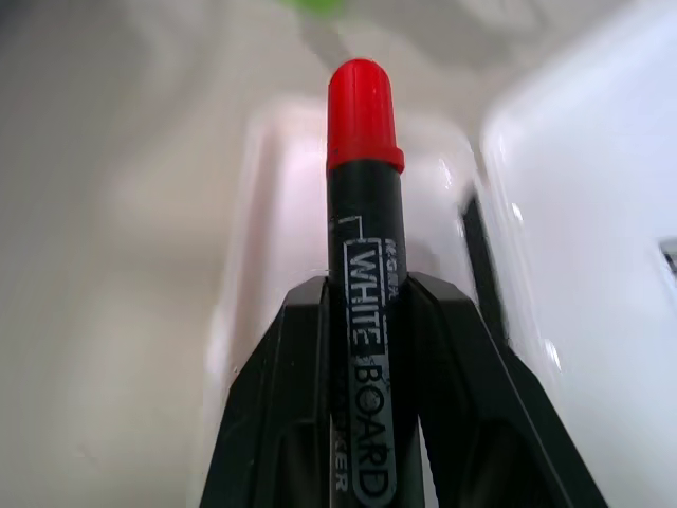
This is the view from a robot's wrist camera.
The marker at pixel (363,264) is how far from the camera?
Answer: Roughly 87 mm from the viewpoint.
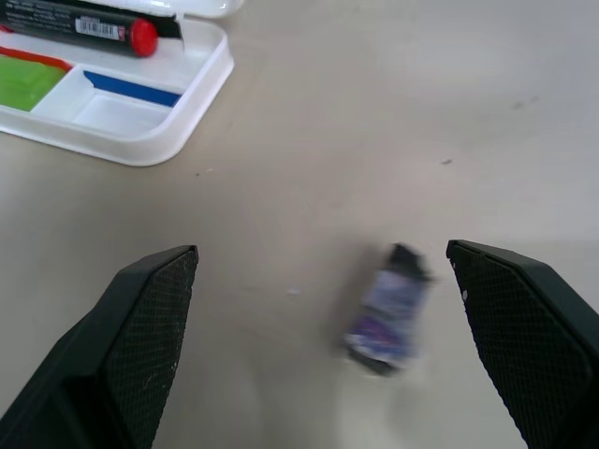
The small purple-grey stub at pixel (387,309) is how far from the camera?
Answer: Roughly 134 mm from the viewpoint.
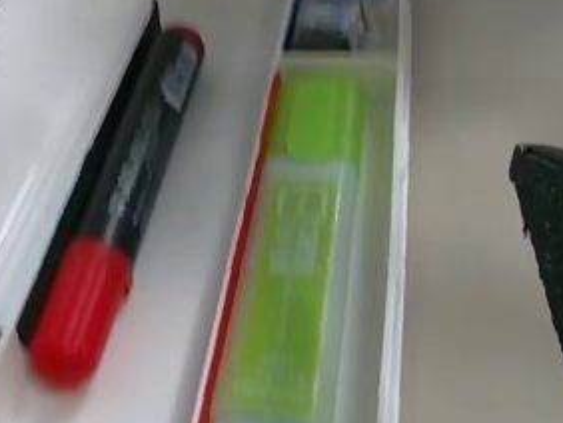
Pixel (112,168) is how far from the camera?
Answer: Roughly 221 mm from the viewpoint.
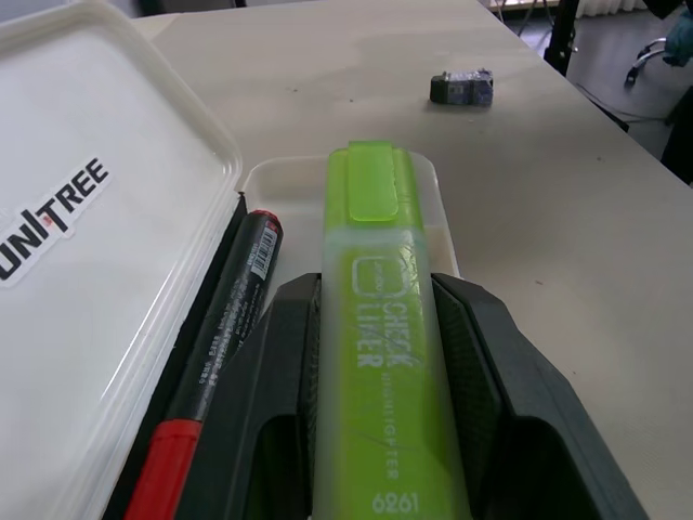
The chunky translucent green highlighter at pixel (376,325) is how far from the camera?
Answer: Roughly 81 mm from the viewpoint.
